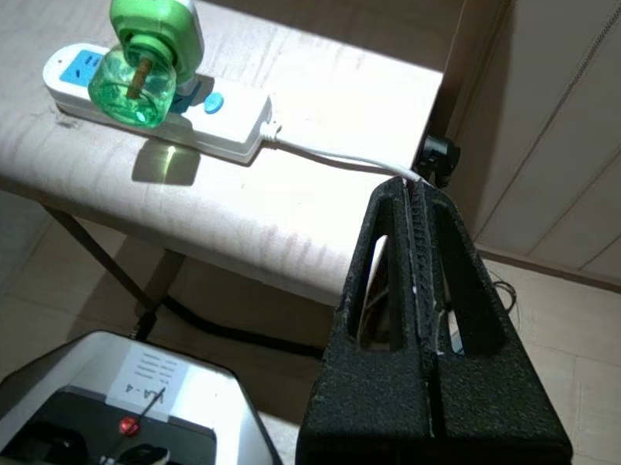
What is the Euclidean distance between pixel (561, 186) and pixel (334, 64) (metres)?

0.578m

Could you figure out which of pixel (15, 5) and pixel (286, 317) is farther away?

pixel (286, 317)

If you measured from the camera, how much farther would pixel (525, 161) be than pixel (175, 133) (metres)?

0.423m

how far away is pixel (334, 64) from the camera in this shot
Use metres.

0.425m

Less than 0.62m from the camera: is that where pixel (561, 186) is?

no

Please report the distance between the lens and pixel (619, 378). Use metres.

0.992m

